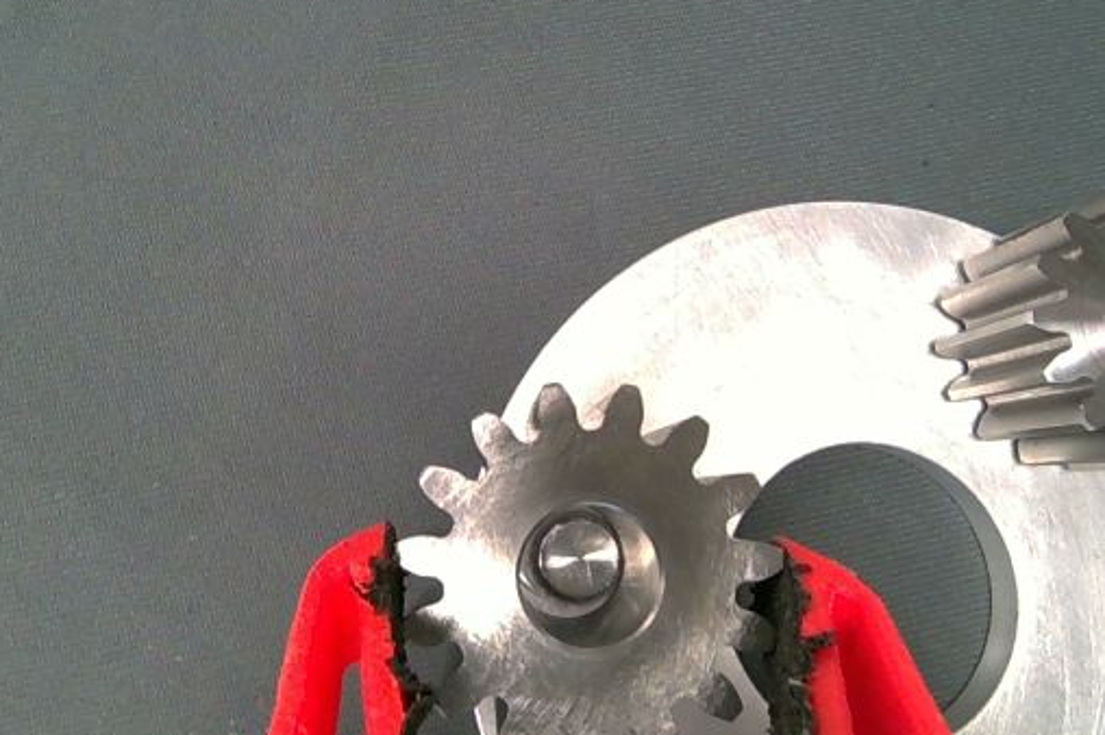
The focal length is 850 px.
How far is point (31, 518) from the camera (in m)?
0.141
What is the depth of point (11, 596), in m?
0.139
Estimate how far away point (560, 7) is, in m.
0.162
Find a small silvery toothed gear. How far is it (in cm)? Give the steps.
Pixel: (590, 566)
Opposite edges: (425, 640), (727, 533)
Size in the image = √((727 - 425)² + (640 - 533)²) = 320 px
Actual size ≈ 3.4 cm
Distance = focal length · actual size / size in the image = 850 · 3.4 / 320 = 9.0 cm
